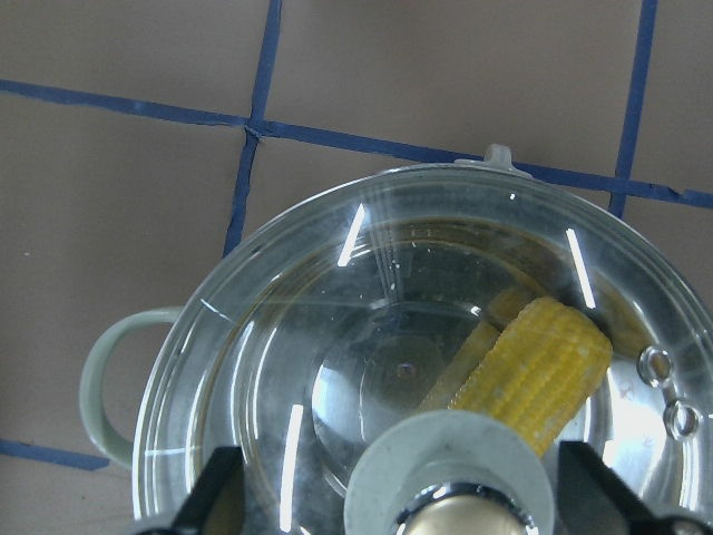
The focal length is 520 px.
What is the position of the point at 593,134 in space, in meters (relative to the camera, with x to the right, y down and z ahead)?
(0.153, -0.087, 0.338)

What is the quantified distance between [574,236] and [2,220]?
357mm

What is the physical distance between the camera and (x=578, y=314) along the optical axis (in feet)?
0.81

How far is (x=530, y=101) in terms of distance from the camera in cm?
33.8

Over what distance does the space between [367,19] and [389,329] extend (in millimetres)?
203

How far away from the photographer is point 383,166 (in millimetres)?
341

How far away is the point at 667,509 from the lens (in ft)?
0.74

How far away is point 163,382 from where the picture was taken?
0.674ft

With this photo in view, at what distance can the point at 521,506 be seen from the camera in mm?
151

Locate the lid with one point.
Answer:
[324,323]

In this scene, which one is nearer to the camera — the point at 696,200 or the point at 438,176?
the point at 438,176

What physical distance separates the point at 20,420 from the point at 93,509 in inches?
3.07

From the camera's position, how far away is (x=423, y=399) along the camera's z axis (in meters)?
0.31

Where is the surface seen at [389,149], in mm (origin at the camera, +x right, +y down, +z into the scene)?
(20, -77, 340)

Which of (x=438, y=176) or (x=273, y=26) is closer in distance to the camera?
(x=438, y=176)

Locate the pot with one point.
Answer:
[106,380]

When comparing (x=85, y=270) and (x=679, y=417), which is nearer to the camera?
(x=679, y=417)

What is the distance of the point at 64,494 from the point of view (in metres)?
0.35

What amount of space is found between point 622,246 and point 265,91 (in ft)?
0.79
